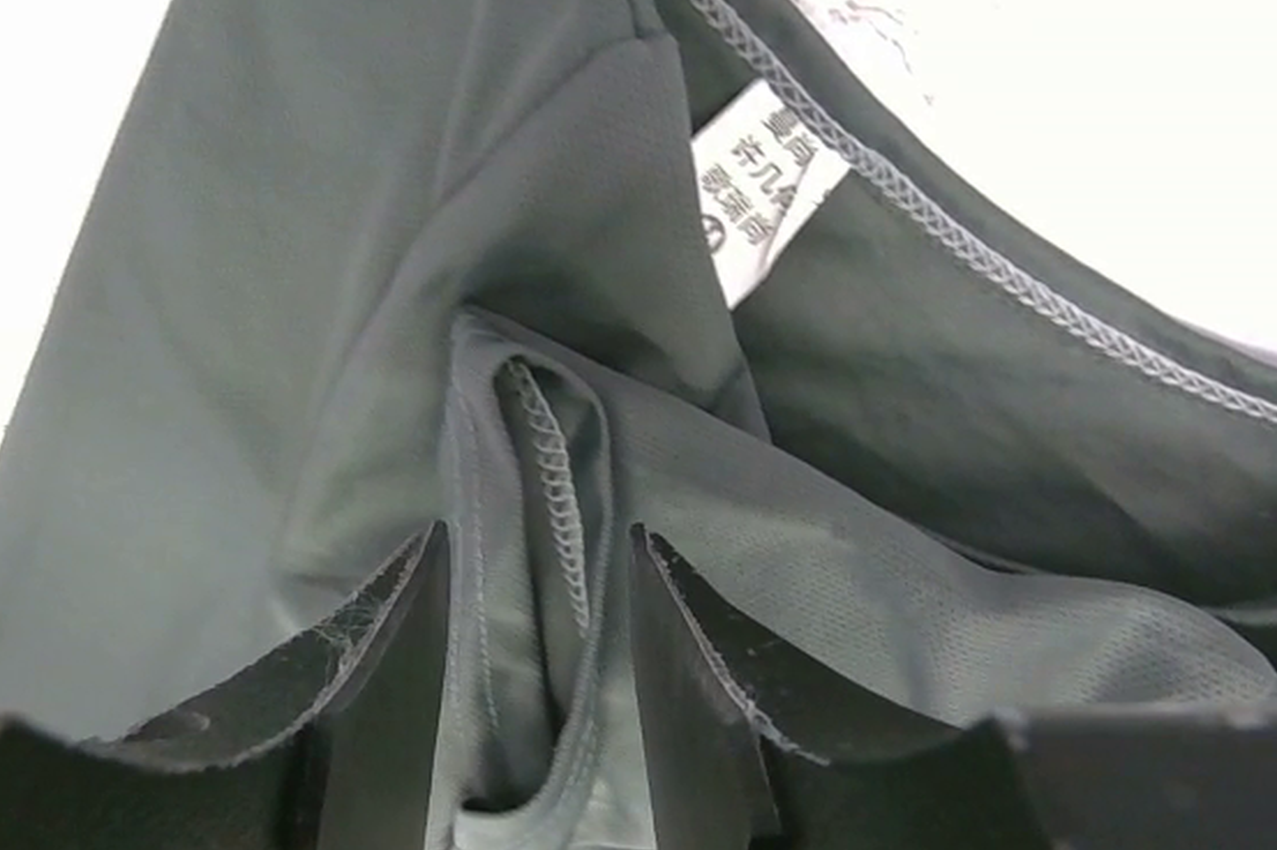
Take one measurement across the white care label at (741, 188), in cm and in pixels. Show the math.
Actual size ≈ 2.3 cm
Edges: (694, 142), (792, 237)
Apparent size = √((792 − 694)² + (237 − 142)²) = 136 px
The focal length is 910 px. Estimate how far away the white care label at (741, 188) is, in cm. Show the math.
Distance = focal length × actual size ÷ apparent size = 910 × 2.3 ÷ 136 = 15.4 cm
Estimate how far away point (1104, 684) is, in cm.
14.0
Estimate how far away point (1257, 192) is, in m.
0.13
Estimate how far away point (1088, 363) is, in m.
0.15
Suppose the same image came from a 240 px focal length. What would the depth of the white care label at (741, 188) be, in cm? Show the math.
Distance = focal length × actual size ÷ apparent size = 240 × 2.3 ÷ 136 = 4.1 cm
